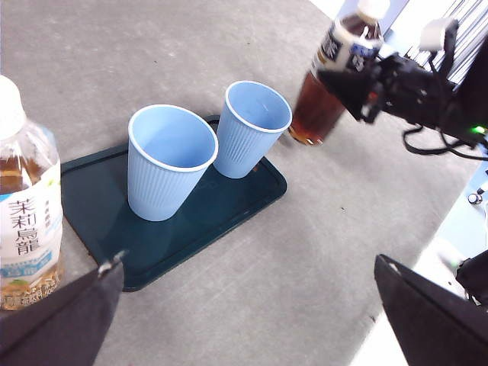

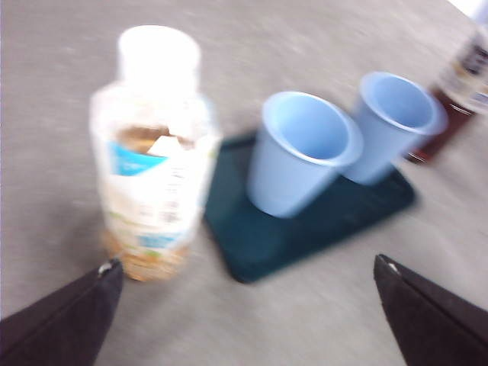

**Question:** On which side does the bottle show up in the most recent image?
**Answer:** Left.

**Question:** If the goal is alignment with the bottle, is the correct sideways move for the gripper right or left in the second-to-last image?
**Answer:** Left.

